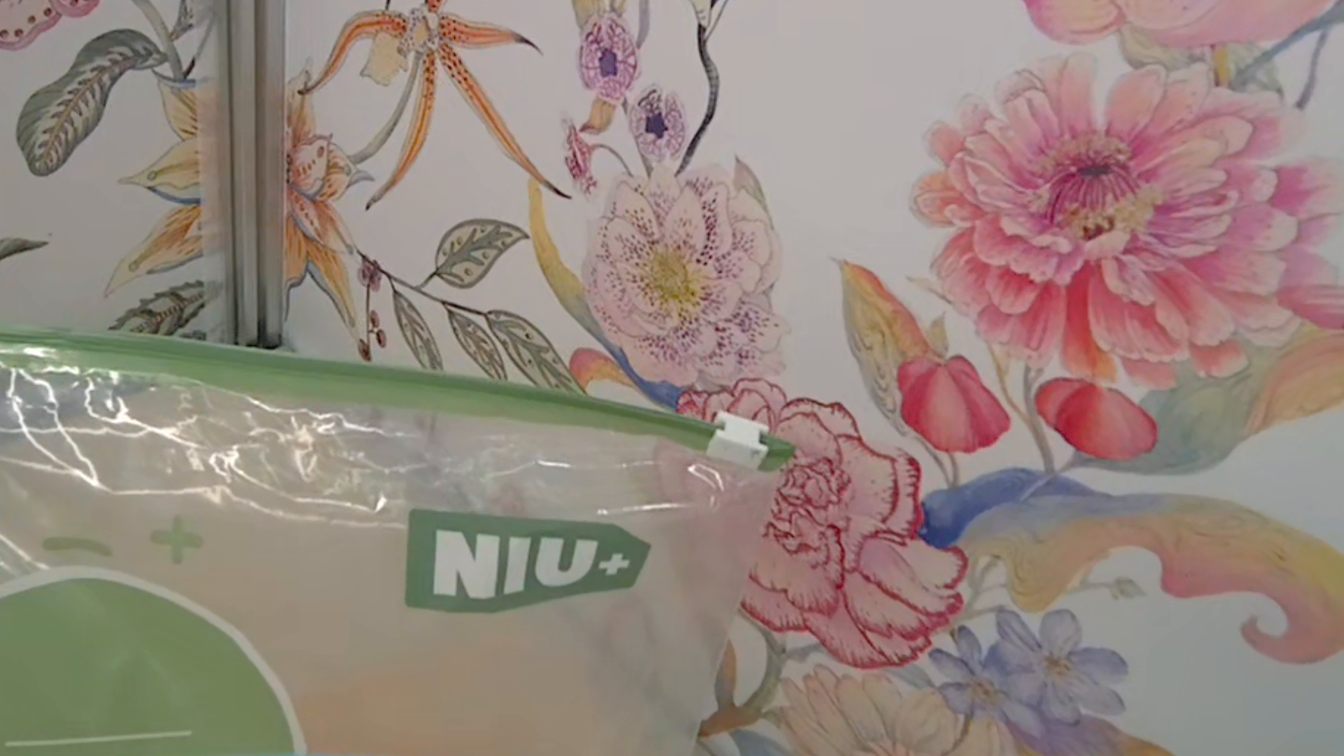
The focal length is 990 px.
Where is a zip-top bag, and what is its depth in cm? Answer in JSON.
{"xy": [137, 548], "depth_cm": 25.7}
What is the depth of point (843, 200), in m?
0.400
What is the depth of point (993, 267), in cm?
36.5
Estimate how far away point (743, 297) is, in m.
0.449
